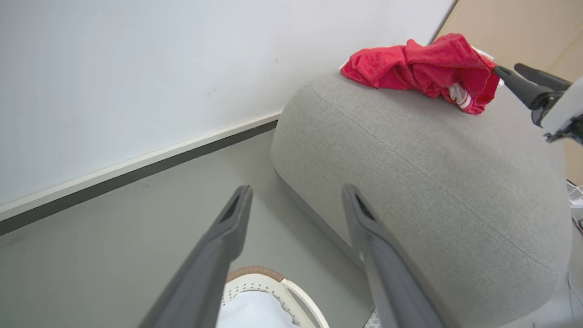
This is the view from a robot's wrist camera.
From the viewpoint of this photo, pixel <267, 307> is 39.3 cm away.
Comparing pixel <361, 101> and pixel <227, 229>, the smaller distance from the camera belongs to pixel <227, 229>.
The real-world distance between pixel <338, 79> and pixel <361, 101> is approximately 8.0 cm.
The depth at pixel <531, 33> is 93.3 cm.
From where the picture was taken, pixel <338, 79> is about 45.2 cm away.
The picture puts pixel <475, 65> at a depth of 33.3 cm.
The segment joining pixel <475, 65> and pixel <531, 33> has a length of 110.6 cm.
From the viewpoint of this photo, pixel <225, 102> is 61.6 cm away.
